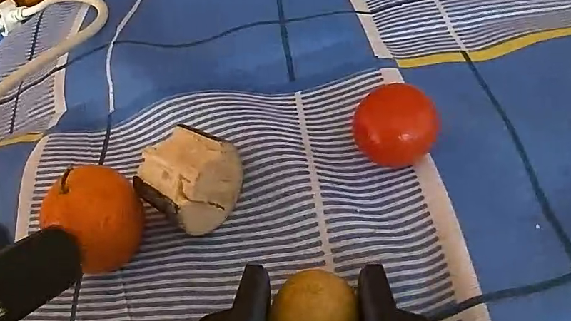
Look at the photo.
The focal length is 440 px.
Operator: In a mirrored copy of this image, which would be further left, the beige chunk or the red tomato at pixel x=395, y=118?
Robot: The red tomato
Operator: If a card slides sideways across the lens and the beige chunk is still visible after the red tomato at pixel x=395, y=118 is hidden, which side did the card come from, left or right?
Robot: Right
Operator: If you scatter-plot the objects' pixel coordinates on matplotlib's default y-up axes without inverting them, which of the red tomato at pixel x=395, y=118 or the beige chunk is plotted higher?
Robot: The beige chunk
